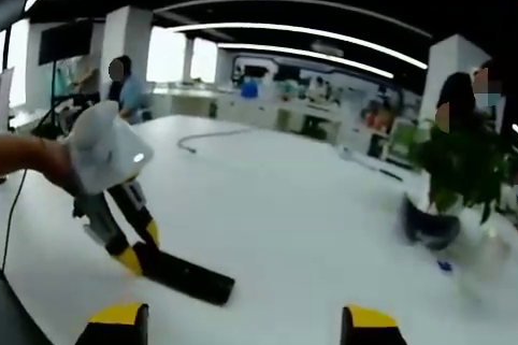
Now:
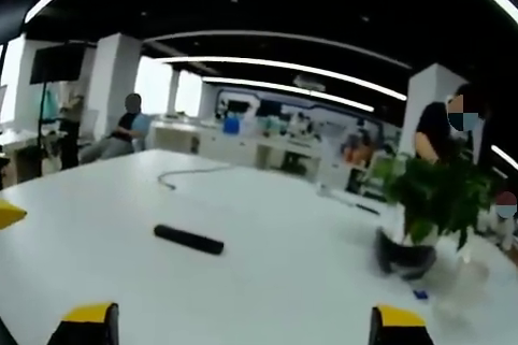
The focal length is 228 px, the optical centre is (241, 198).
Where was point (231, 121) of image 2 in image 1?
[249, 86]
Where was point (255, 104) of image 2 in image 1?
[272, 69]
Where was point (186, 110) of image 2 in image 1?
[202, 76]
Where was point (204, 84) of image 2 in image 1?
[220, 50]
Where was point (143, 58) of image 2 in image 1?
[155, 28]
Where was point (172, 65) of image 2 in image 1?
[185, 33]
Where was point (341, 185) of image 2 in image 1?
[363, 149]
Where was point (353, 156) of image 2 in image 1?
[374, 121]
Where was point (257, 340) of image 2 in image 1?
[284, 306]
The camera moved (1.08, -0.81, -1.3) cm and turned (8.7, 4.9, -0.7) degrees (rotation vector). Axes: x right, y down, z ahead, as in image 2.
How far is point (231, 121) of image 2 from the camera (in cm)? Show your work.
Same point in image 1: (249, 86)
Lens distortion: too large to triangulate
Depth ≈ 351.6 cm
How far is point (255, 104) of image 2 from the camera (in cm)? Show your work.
Same point in image 1: (272, 69)
Lens distortion: too large to triangulate
Depth ≈ 499.2 cm
